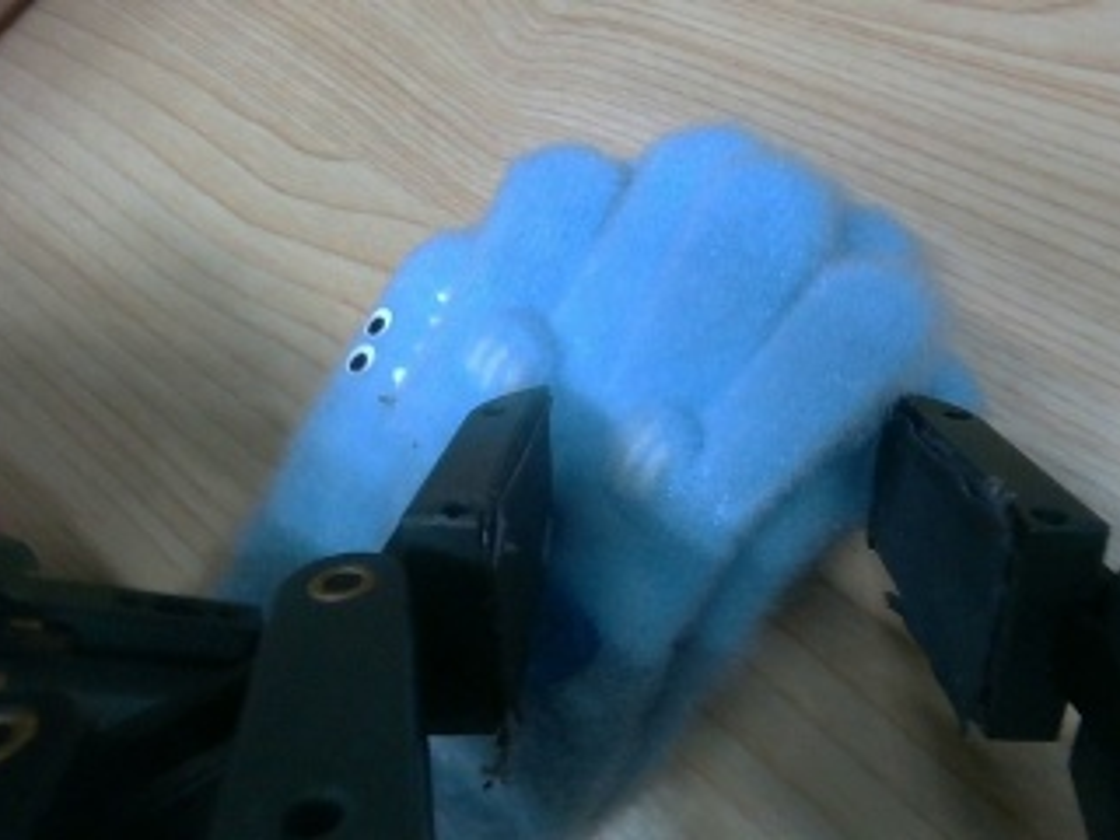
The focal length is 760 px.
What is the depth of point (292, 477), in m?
0.103
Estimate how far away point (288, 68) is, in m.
0.167
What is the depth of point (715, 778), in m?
0.103
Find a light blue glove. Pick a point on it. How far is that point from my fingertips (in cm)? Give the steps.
Where the fingertips would meet: at (699, 463), depth ≈ 11.2 cm
Light blue glove: at (684, 288), depth ≈ 10.3 cm
Forward = object depth - fingertip depth = 10.3 - 11.2 = -0.9 cm
Right of the fingertips ≈ -0.3 cm
Down from the fingertips ≈ -2.4 cm
Distance = √(forward² + right² + down²) = √((-0.9)² + (-0.3)² + (-2.4)²) = 2.6 cm
